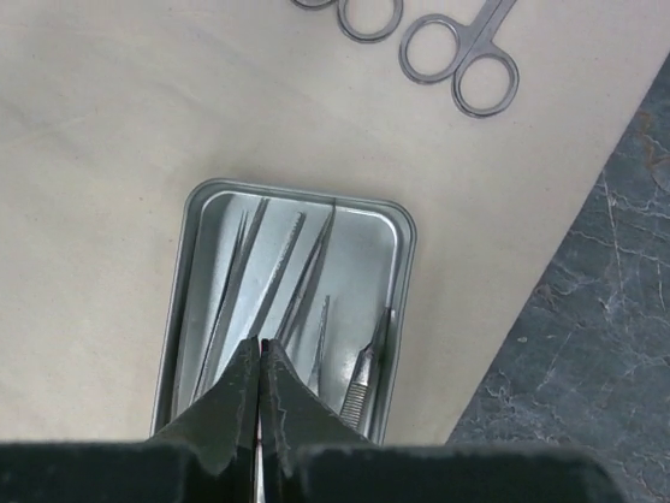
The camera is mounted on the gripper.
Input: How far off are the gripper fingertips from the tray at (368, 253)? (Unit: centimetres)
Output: ~9.0cm
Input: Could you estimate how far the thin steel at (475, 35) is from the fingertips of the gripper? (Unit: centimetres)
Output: ~16.4cm
